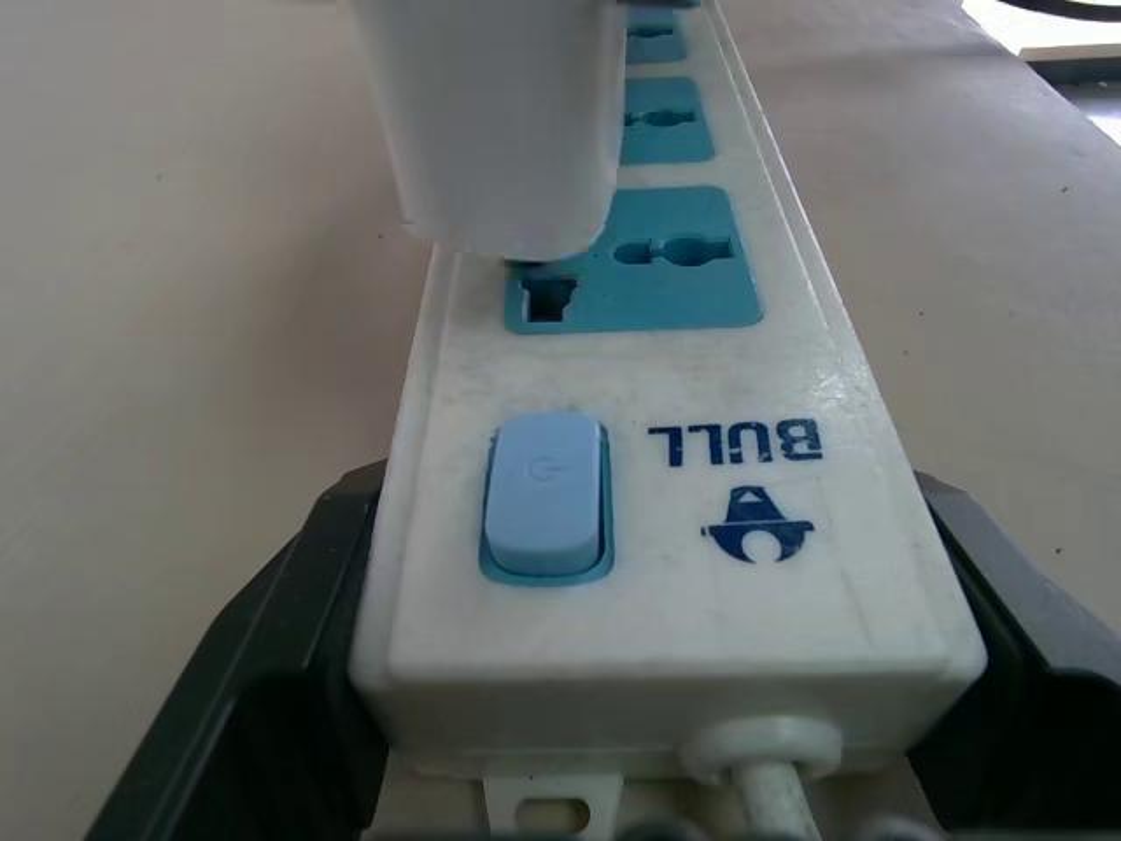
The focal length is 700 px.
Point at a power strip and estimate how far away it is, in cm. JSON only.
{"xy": [776, 614], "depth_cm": 6.1}
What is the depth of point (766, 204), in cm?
10.3
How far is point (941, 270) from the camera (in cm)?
15.0
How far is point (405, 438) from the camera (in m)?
0.077
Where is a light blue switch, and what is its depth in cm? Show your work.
Location: (543, 491)
Edge pixels: (487, 494), (599, 494)
Size in pixels = 599 - 487 = 112 px
True size ≈ 1.1 cm
Distance = focal length * true size / size in pixels = 700 * 1.1 / 112 = 6.9 cm
